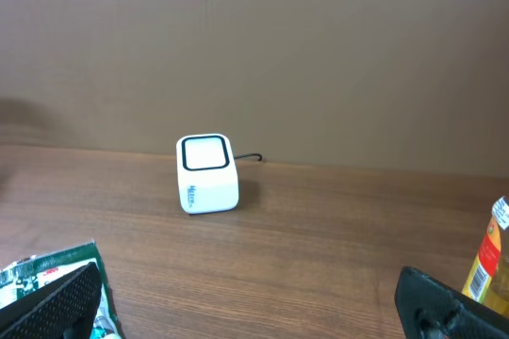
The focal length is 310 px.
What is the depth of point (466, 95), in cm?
51.6
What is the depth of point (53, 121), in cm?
71.7
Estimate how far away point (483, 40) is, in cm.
47.6
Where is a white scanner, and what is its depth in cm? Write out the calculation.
Location: (208, 183)
Opposite edges: (178, 175), (236, 171)
Apparent size = √((236 − 178)² + (175 − 171)²) = 58 px
True size ≈ 8.6 cm
Distance from the camera = focal length × true size ÷ apparent size = 310 × 8.6 ÷ 58 = 46.0 cm
